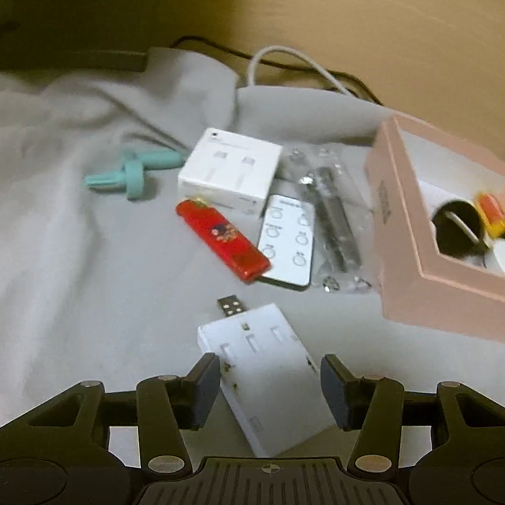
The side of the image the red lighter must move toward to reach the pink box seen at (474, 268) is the right.
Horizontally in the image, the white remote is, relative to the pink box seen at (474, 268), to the left.
